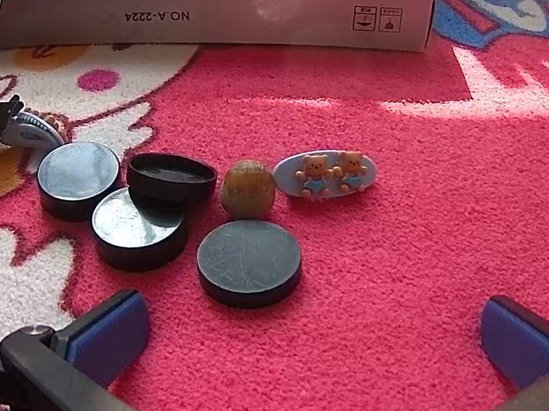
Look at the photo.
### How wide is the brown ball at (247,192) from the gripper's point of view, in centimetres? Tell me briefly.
Maybe 1.9 cm.

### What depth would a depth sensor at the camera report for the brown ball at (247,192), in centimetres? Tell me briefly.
The depth is 17.9 cm.

